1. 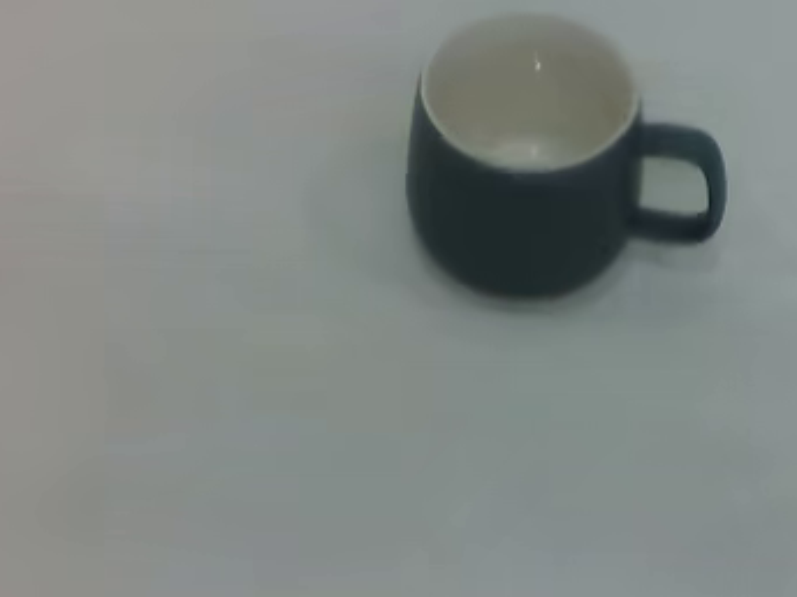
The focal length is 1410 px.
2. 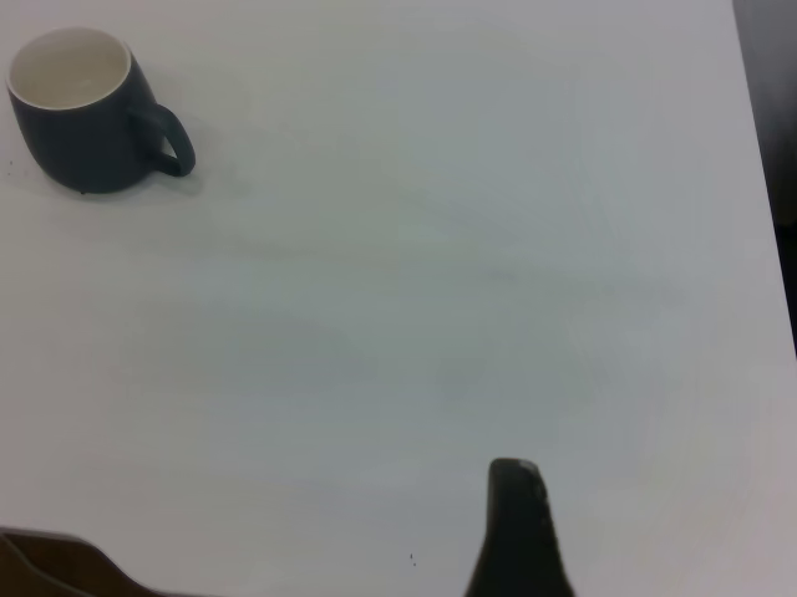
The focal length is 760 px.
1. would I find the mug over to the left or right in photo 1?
right
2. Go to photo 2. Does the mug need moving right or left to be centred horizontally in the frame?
right
